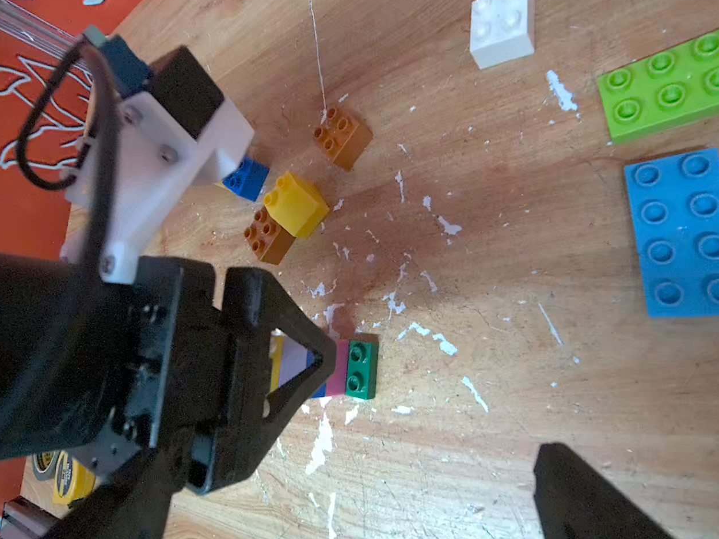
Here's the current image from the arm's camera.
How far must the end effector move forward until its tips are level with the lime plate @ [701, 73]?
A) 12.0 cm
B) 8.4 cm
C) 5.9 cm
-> A
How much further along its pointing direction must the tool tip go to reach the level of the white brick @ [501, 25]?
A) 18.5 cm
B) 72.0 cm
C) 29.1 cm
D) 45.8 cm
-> A
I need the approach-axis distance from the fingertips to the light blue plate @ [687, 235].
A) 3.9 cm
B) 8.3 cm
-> B
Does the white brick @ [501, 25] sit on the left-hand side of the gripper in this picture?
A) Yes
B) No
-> B
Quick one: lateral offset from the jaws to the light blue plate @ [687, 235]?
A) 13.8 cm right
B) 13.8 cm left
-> A
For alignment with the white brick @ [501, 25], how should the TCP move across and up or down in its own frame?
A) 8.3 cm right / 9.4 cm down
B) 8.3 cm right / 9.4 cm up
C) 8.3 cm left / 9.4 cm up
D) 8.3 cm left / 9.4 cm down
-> B
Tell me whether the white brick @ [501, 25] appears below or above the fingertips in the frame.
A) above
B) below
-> A
